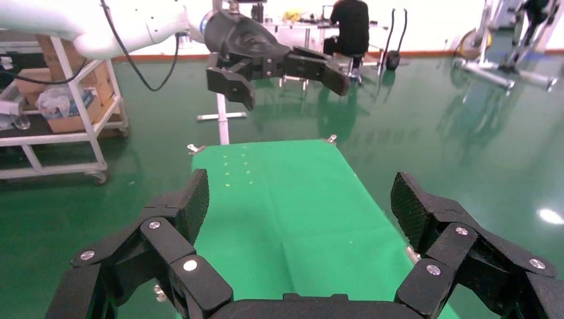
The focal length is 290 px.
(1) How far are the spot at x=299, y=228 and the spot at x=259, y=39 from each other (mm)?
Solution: 601mm
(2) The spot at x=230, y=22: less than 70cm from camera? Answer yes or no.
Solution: yes
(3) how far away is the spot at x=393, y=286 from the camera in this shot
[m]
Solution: 0.684m
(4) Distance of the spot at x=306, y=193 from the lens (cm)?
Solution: 97.8cm
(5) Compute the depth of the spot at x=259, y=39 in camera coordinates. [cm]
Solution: 36.6cm
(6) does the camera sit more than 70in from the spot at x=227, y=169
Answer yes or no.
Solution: no
